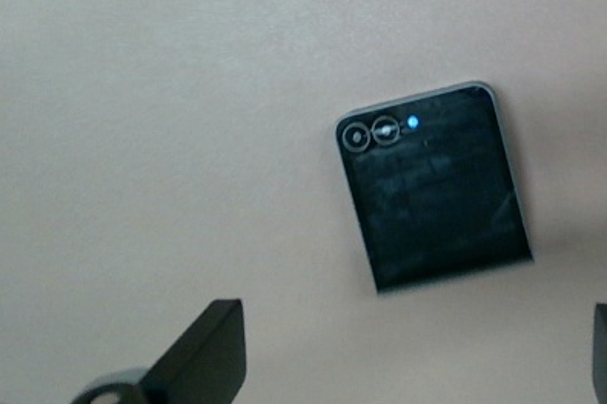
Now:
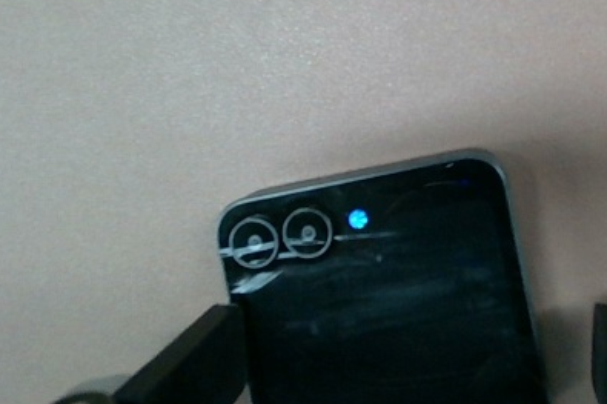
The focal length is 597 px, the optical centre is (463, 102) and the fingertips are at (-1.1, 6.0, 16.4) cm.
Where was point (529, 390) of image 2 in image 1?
[512, 215]
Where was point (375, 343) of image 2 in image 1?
[428, 195]
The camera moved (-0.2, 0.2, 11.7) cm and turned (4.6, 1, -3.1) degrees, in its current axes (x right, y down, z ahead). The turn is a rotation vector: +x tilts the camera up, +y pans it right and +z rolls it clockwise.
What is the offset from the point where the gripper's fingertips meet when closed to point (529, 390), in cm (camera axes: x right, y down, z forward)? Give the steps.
In image 1: (512, 215)
Lens distortion: small
Corrected for the turn = (512, 215) rotated by (-4.6, -1, 3.1) degrees = (495, 268)
Disparity in y = 268 - 390 = -122 px
Pixels from centre = 268 - 102 = 166 px
Depth = (focal length * move down - pixels from centre * move ahead) / disparity = (597 * 0.2 - 166 * 11.7) / (-122) = (119.4 - 1942.2) / (-122) = -1822.8 / (-122) = 14.9 cm
Right of the camera = (x - centre x) * depth / focal length = (529 - 463) * 14.9 / 597 = 1.6 cm
Down from the camera = (y - centre y) * depth / focal length = (390 - 102) * 14.9 / 597 = 7.2 cm
Offset = (right, down, depth) - fingertips = (1.6, 7.2, 14.9) - (-1.1, 6.0, 16.4) = (2.7, 1.2, -1.5) cm
Would the fingertips close on that exact spot? maybe
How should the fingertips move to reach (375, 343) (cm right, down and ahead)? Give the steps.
In image 1: (428, 195)
Lens distortion: small
Corrected for the turn = (428, 195) rotated by (-4.6, -1, 3.1) degrees = (411, 243)
Disparity in y = 243 - 343 = -100 px
Pixels from centre = 243 - 102 = 141 px
Depth = (focal length * move down - pixels from centre * move ahead) / disparity = (597 * 0.2 - 141 * 11.7) / (-100) = (119.4 - 1649.7) / (-100) = -1530.3 / (-100) = 15.3 cm
Right of the camera = (x - centre x) * depth / focal length = (375 - 463) * 15.3 / 597 = -2.3 cm
Down from the camera = (y - centre y) * depth / focal length = (343 - 102) * 15.3 / 597 = 6.2 cm
Offset = (right, down, depth) - fingertips = (-2.3, 6.2, 15.3) - (-1.1, 6.0, 16.4) = (-1.2, 0.2, -1.1) cm
Would the fingertips close on that exact spot? yes
